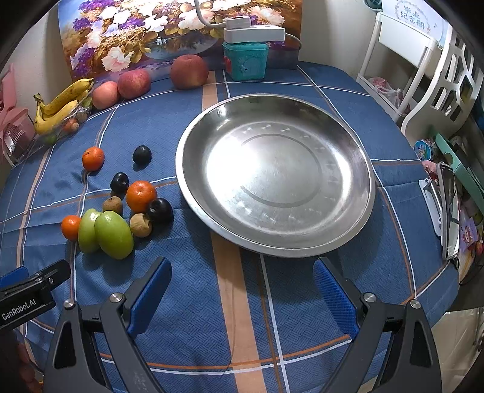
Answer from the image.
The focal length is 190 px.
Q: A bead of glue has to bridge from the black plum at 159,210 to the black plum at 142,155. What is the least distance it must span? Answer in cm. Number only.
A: 7.8
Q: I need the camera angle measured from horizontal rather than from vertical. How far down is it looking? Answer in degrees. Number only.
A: 62
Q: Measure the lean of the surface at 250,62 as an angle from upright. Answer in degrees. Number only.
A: 1
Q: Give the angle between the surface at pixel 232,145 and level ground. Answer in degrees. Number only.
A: 3
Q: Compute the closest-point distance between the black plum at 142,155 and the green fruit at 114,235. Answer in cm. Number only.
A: 8.7
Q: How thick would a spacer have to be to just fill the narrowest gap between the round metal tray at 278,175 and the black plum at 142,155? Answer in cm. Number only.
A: 5.3
